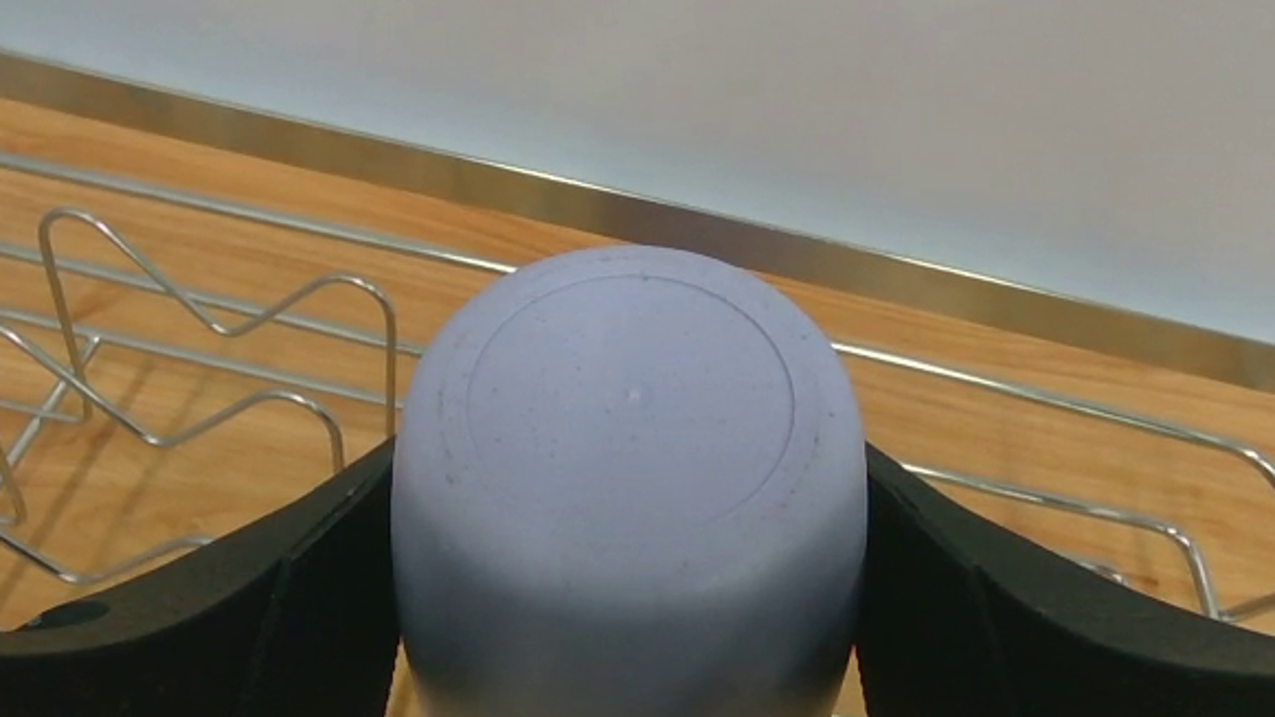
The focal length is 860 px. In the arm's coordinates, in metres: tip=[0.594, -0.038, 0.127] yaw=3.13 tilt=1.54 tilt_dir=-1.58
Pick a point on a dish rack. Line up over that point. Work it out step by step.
Dish rack: pixel (58, 345)
Going straight down, the gripper lands at: (629, 470)
Offset right in the picture ~ -0.170 m
Offset up in the picture ~ 0.091 m
Picture right, in the arm's axes = (cos(yaw), sin(yaw)) = (cos(3.13), sin(3.13)) = (-1.000, 0.012)
Picture up, in the arm's axes = (-sin(yaw), cos(yaw)) = (-0.012, -1.000)
Move = offset right * picture right + offset up * picture up = -0.170 * (-1.000, 0.012) + 0.091 * (-0.012, -1.000) = (0.169, -0.093) m
New position = tip + move = (0.594, -0.038) + (0.169, -0.093) = (0.763, -0.131) m
Length of the move = sqrt(0.169**2 + (-0.093)**2) = 0.193 m
Already lined up (within 0.02 m)? 0.193 >= 0.02, so no
